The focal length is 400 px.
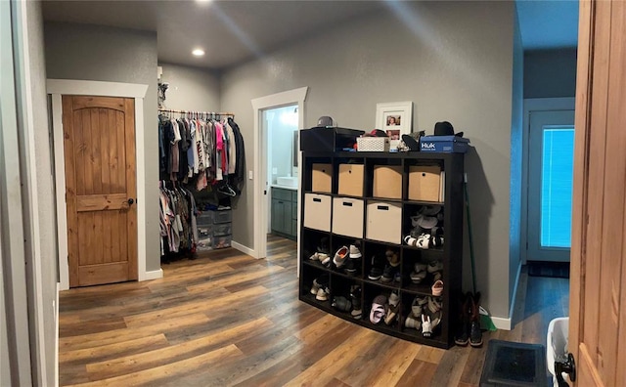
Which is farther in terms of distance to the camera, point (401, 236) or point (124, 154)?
point (124, 154)

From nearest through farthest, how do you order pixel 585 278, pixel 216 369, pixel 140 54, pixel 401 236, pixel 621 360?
pixel 621 360 < pixel 585 278 < pixel 216 369 < pixel 401 236 < pixel 140 54

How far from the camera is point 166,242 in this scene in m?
5.10

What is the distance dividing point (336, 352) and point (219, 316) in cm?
116

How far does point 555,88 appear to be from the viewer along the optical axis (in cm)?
500

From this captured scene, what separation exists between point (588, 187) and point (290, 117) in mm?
6308

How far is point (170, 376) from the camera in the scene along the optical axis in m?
2.50

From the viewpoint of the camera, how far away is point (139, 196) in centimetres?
434

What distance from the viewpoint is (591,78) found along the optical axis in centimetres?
84

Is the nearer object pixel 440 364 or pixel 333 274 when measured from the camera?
pixel 440 364

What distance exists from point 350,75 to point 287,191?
9.26 ft

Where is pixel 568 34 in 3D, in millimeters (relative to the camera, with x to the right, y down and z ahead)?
(2689, -1671, 4219)

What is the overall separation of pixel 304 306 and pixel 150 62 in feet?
9.88

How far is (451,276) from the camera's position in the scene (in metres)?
2.89

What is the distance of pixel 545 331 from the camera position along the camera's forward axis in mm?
3145

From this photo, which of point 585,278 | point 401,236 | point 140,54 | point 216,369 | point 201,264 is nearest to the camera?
point 585,278

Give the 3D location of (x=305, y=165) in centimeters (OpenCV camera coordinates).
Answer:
(-7, -26, 376)

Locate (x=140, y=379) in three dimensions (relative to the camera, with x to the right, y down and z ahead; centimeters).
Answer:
(-106, 114, 246)

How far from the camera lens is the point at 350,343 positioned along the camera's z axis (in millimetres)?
2977

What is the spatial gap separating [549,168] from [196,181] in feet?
15.1

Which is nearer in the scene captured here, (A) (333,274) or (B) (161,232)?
(A) (333,274)

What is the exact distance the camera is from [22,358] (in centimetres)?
93

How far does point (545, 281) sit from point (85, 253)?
501cm
